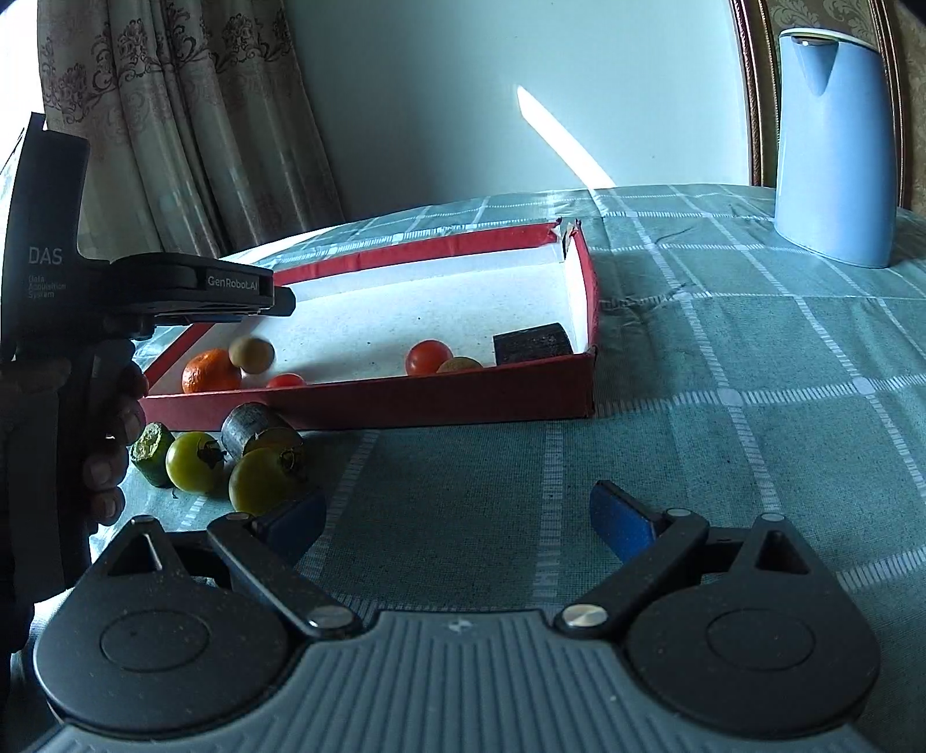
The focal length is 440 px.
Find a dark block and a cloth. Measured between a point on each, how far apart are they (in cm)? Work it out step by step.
Dark block: at (533, 343), depth ≈ 19.3 cm
Cloth: at (724, 371), depth ≈ 19.8 cm
Offset across the image ≈ 10.7 cm
Depth offset = 19.8 - 19.3 = 0.5 cm
Straight-line distance = √(offset across the image² + depth offset²) = √(10.7² + 0.5²) = 10.7 cm
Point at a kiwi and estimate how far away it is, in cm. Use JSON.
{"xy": [250, 355], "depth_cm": 26.7}
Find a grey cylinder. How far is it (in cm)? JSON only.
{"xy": [246, 426], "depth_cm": 19.0}
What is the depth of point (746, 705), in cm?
3.2
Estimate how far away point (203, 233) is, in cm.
89.6
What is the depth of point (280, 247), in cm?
63.8
